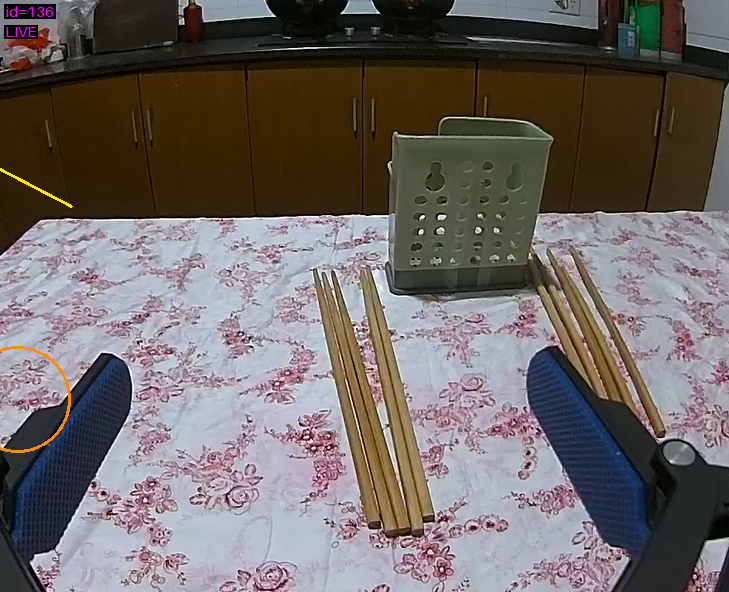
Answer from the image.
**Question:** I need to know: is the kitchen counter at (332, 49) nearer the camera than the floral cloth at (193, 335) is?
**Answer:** no

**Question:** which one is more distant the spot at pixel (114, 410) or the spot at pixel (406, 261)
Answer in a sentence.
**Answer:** Comparing the spot at pixel (406, 261) and the spot at pixel (114, 410), the more distant object is the spot at pixel (406, 261).

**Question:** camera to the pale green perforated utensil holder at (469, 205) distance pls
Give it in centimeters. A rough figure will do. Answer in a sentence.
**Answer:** The depth of the pale green perforated utensil holder at (469, 205) is 39 cm.

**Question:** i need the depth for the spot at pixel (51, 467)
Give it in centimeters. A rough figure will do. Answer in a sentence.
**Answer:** The spot at pixel (51, 467) lies at roughly 7 cm from the camera.

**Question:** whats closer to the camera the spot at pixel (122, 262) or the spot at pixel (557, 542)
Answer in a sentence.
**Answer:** Out of the spot at pixel (122, 262) and the spot at pixel (557, 542), closest to the camera is the spot at pixel (557, 542).

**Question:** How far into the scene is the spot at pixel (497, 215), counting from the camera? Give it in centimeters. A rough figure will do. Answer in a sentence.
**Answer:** The spot at pixel (497, 215) lies at roughly 39 cm from the camera.

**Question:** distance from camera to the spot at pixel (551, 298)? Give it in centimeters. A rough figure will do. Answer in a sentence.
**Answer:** The camera is separated from the spot at pixel (551, 298) by 41 cm.

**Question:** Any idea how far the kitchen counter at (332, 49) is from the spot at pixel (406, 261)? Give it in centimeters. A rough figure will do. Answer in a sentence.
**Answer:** The straight-line distance between the kitchen counter at (332, 49) and the spot at pixel (406, 261) is 120 cm.

